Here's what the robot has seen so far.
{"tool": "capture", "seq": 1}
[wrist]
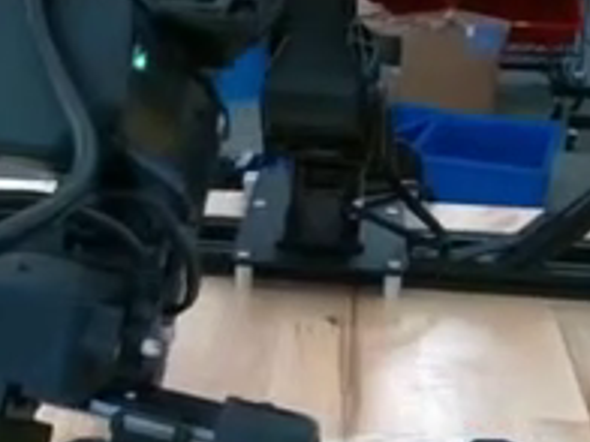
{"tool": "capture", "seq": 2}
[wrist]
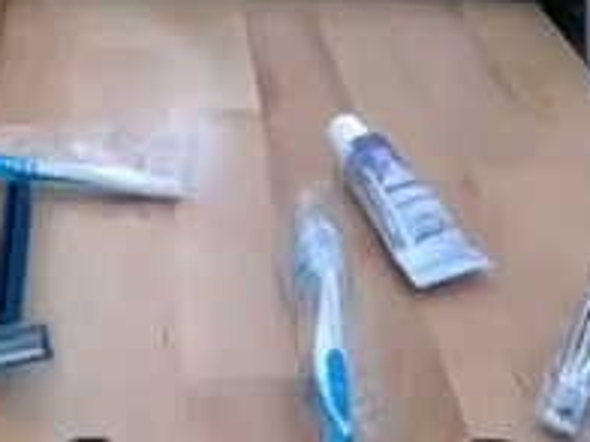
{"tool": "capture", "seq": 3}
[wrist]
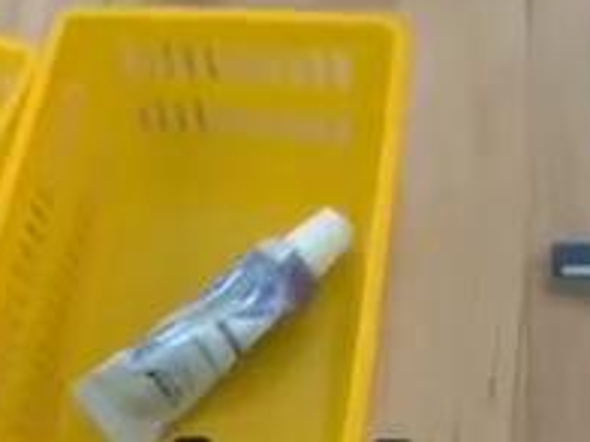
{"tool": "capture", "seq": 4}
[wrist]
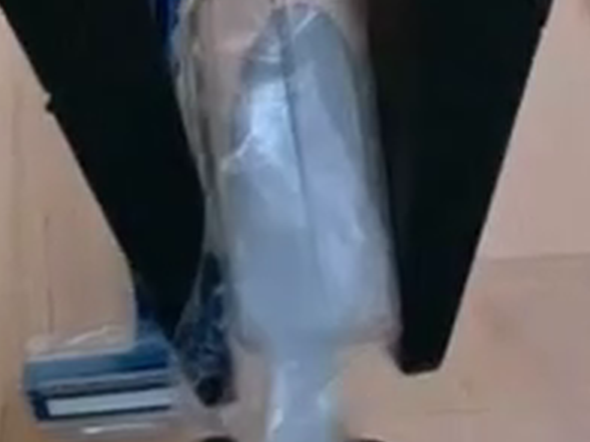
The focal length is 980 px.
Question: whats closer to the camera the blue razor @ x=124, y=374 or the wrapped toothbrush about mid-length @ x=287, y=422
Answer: The closer one is the wrapped toothbrush about mid-length.

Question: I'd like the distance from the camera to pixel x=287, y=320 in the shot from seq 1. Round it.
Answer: I'd estimate 66 centimeters.

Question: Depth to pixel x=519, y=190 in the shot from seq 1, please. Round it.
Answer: Its depth is about 329 centimeters.

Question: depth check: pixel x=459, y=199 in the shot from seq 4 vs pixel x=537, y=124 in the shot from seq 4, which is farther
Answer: My answer is pixel x=537, y=124 in the shot from seq 4.

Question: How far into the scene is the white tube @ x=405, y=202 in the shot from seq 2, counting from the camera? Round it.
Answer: The white tube @ x=405, y=202 in the shot from seq 2 sits about 40 centimeters away.

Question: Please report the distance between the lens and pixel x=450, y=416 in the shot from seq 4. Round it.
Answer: The camera is 18 centimeters from pixel x=450, y=416 in the shot from seq 4.

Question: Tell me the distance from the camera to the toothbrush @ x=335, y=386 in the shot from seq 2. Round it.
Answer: Looks like 31 centimeters.

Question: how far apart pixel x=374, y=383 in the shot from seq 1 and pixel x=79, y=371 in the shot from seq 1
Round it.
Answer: 33 centimeters

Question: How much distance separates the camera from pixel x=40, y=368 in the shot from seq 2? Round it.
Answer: Roughly 31 centimeters.

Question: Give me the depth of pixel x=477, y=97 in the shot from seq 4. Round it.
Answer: Estimated at 9 centimeters.

